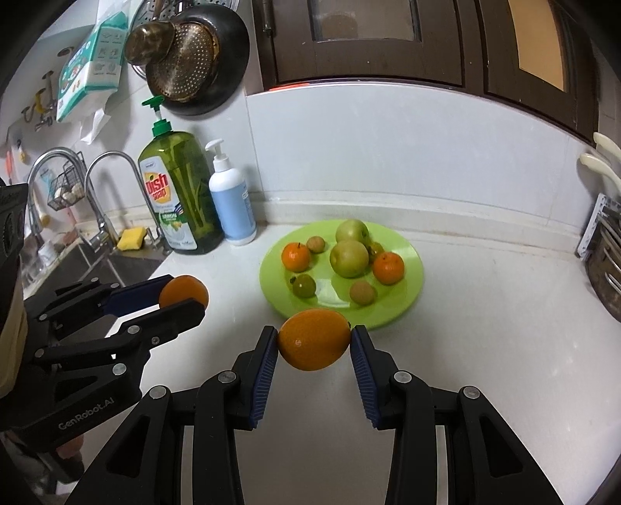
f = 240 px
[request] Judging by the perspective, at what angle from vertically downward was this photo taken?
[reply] 53 deg
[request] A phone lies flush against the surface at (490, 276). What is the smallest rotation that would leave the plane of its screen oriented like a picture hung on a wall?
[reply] 90 deg
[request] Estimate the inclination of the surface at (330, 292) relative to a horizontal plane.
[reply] 1 deg
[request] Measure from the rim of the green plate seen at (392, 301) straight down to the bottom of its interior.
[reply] 0.016 meters
